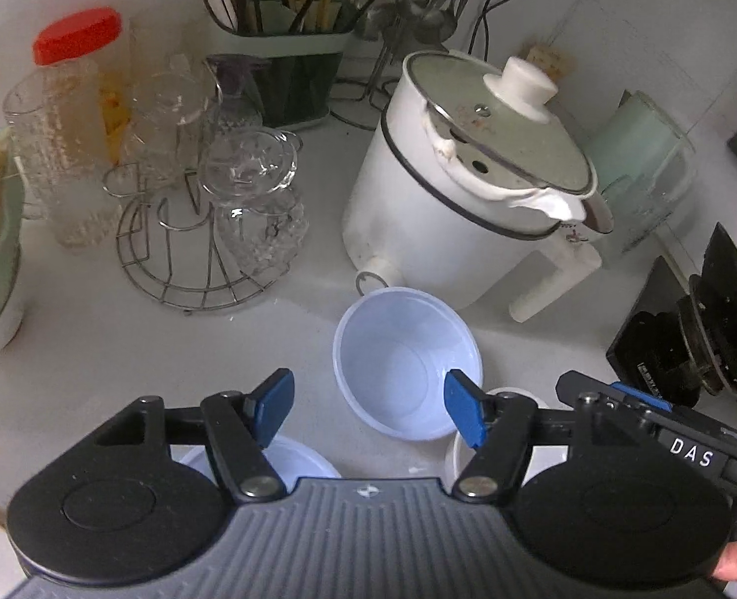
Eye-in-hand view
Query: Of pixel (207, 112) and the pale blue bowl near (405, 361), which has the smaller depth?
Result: pixel (207, 112)
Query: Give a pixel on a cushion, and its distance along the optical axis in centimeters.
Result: This photo doesn't show any cushion.
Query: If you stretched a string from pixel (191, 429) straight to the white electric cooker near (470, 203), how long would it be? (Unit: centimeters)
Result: approximately 20.2 cm
